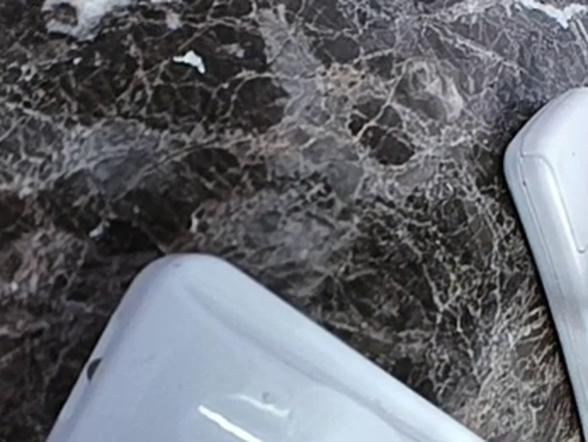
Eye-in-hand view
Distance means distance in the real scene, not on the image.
How far is the spot at <507, 427> from the spot at <16, 216>?
5.5 inches.
Pick the nearer of the spot at <238, 223> and the spot at <558, 432>.
The spot at <238, 223>.
Which of the spot at <308, 124> and the spot at <130, 334> is the camera farther from?
The spot at <308, 124>.
Which has more distance from the camera: the spot at <507, 427> or the spot at <16, 216>?
The spot at <507, 427>.
How far is the spot at <384, 313> from me, looking through this camera?
5.0 inches.
Straight-line distance, the spot at <238, 223> to the spot at <384, 313>?
1.6 inches.
